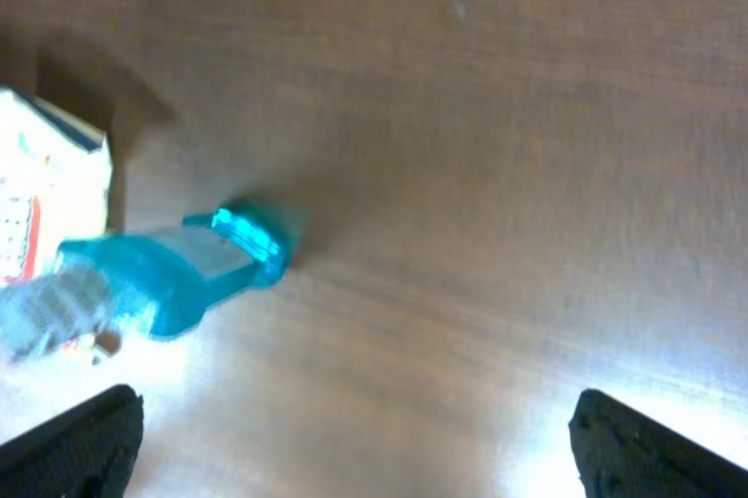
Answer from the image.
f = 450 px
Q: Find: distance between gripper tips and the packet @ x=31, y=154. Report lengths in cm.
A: That's about 34.6cm.
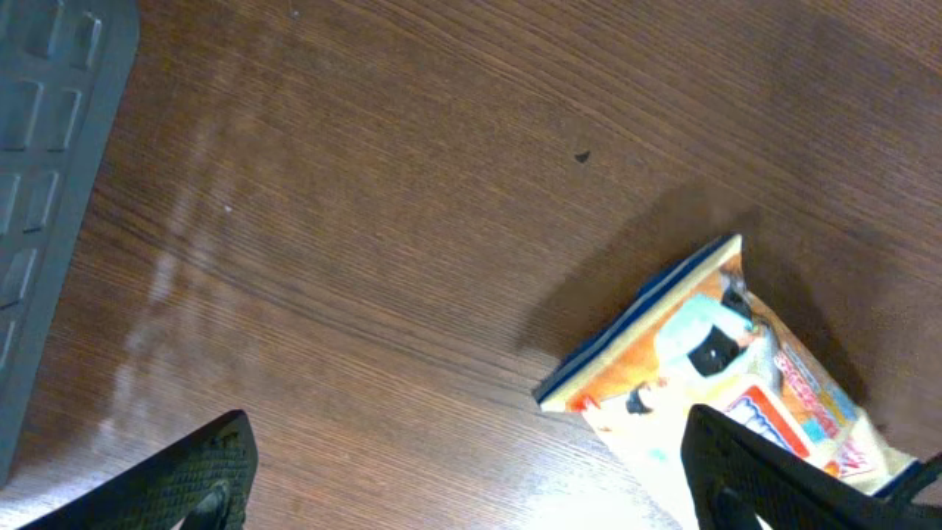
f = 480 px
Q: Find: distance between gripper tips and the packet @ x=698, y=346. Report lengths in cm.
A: That's about 18.7cm.
